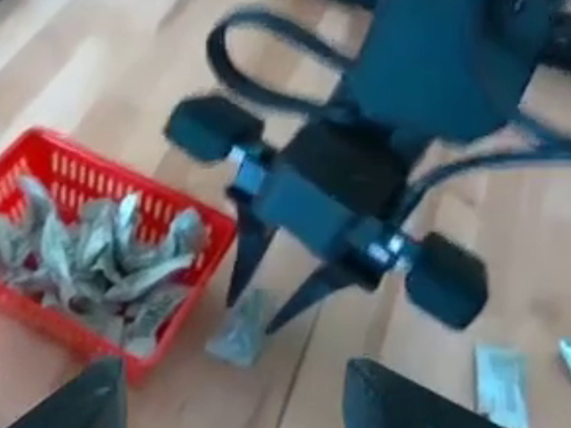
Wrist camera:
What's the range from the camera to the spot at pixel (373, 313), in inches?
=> Depth: 16.7in.
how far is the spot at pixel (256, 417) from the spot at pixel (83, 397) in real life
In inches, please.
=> I get 11.5in.
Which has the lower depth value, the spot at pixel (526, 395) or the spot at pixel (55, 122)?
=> That would be the spot at pixel (526, 395).
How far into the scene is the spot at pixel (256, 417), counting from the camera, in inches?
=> I'd estimate 14.2in.
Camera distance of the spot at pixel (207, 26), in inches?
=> Maybe 23.1in.
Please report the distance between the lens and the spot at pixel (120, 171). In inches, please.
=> Roughly 15.1in from the viewpoint.
